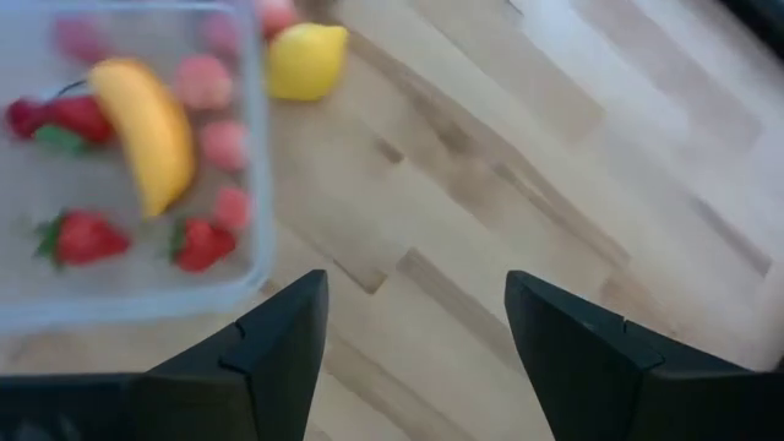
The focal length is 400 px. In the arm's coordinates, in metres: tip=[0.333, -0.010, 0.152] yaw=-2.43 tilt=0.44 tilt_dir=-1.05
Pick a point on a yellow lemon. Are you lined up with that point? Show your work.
Yellow lemon: at (306, 53)
Spot straight below the gripper: (385, 266)
Error right in the image: about -0.051 m
Error up in the image: about 0.130 m
Image right, in the arm's axes = (cos(yaw), sin(yaw)) = (cos(-2.43), sin(-2.43)) = (-0.757, -0.653)
Image up, in the arm's axes = (-sin(yaw), cos(yaw)) = (0.653, -0.757)
Move = error right * image right + error up * image up = -0.051 * (-0.757, -0.653) + 0.130 * (0.653, -0.757) = (0.123, -0.065) m
New position = tip + move = (0.333, -0.010) + (0.123, -0.065) = (0.456, -0.075) m
Distance to move = sqrt(0.123^2 + (-0.065)^2) = 0.139 m
Lined up (within 0.02 m)? 0.139 >= 0.02, so no
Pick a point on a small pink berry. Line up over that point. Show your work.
Small pink berry: at (224, 134)
Spot straight below the gripper: (385, 266)
Error right in the image: about -0.106 m
Error up in the image: about 0.086 m
Image right, in the arm's axes = (cos(yaw), sin(yaw)) = (cos(-2.43), sin(-2.43)) = (-0.757, -0.653)
Image up, in the arm's axes = (-sin(yaw), cos(yaw)) = (0.653, -0.757)
Move = error right * image right + error up * image up = -0.106 * (-0.757, -0.653) + 0.086 * (0.653, -0.757) = (0.136, 0.004) m
New position = tip + move = (0.333, -0.010) + (0.136, 0.004) = (0.469, -0.006) m
Distance to move = sqrt(0.136^2 + 0.004^2) = 0.136 m
Lined up to begin with (within 0.02 m)? 0.136 >= 0.02, so no
